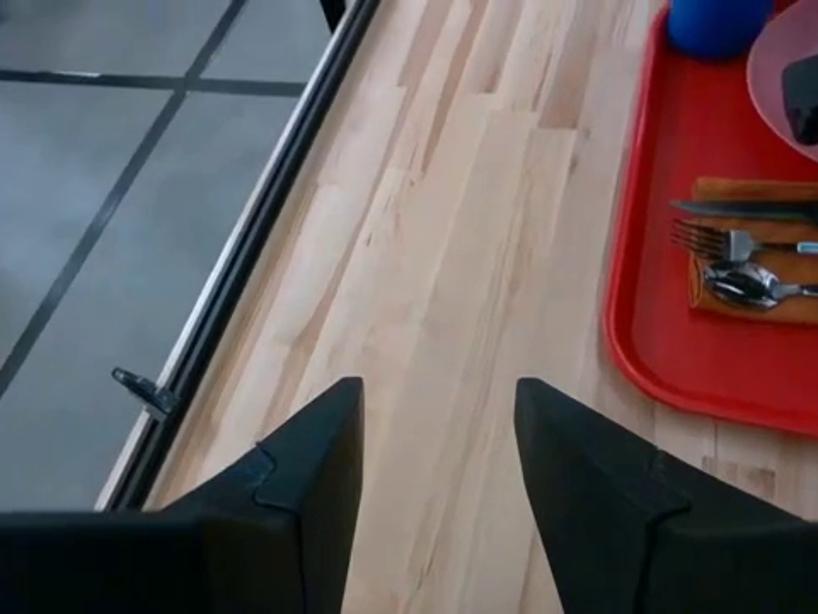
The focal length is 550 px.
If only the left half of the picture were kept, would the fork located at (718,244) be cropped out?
yes

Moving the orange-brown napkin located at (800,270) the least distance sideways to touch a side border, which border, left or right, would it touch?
right

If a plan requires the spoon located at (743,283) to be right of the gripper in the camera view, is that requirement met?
yes

